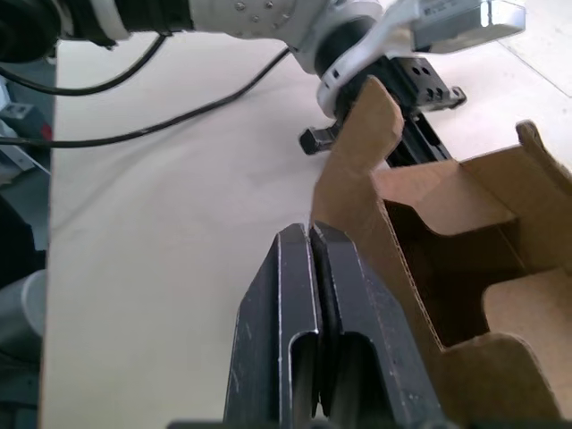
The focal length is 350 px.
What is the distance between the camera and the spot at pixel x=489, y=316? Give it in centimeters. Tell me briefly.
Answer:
Relative to the camera, the spot at pixel x=489, y=316 sits at a depth of 10.4 centimeters.
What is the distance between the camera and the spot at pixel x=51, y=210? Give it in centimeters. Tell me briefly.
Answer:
Relative to the camera, the spot at pixel x=51, y=210 sits at a depth of 24.5 centimeters.
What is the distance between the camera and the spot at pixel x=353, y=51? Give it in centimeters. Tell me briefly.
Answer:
Relative to the camera, the spot at pixel x=353, y=51 sits at a depth of 18.9 centimeters.
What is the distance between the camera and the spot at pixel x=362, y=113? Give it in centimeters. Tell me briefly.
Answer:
Relative to the camera, the spot at pixel x=362, y=113 sits at a depth of 10.6 centimeters.
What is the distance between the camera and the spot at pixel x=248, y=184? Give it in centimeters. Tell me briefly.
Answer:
Relative to the camera, the spot at pixel x=248, y=184 sits at a depth of 24.1 centimeters.
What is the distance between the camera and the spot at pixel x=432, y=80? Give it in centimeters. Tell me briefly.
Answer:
Relative to the camera, the spot at pixel x=432, y=80 sits at a depth of 19.5 centimeters.
